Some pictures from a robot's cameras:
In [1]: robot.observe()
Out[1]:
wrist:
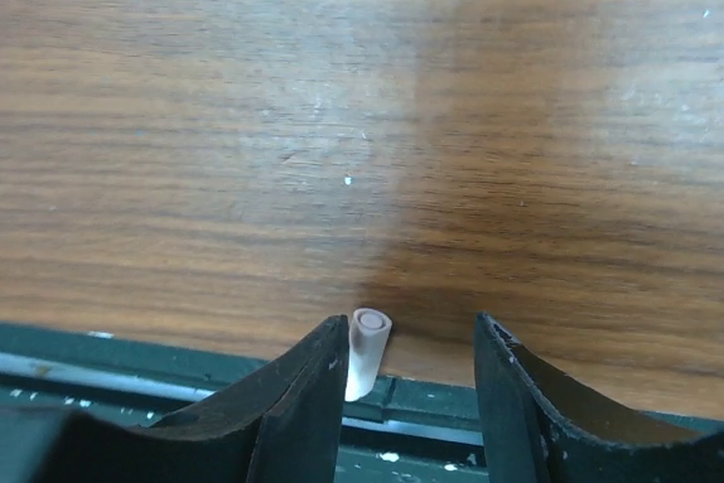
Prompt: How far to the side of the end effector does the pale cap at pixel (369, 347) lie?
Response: left: 1.3 cm

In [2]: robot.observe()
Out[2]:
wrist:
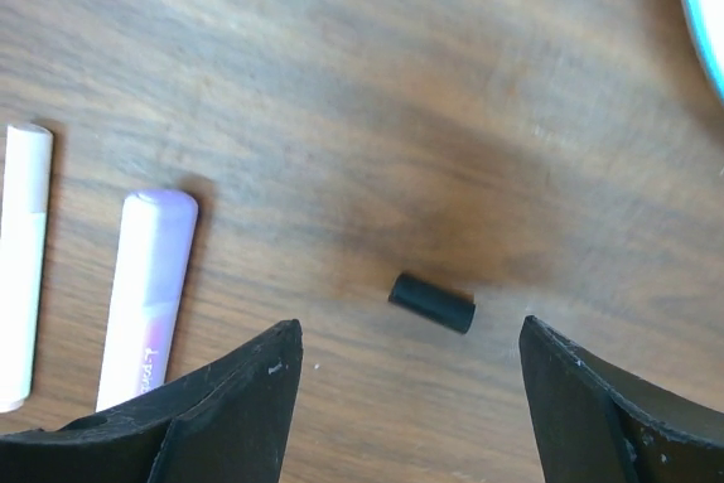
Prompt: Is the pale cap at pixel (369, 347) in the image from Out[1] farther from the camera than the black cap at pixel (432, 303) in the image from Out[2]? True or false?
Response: false

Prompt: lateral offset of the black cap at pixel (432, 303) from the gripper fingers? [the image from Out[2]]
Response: right: 0.8 cm

